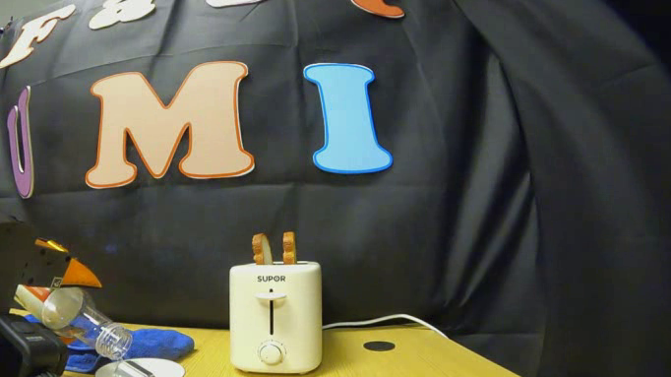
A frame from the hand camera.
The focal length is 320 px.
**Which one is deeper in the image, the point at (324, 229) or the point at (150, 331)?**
the point at (324, 229)

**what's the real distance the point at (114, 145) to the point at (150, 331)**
45.7 cm

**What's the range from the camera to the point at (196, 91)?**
62.2 cm

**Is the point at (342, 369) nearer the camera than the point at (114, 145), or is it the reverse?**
the point at (342, 369)

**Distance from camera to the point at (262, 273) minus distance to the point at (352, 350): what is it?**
-9.1 cm

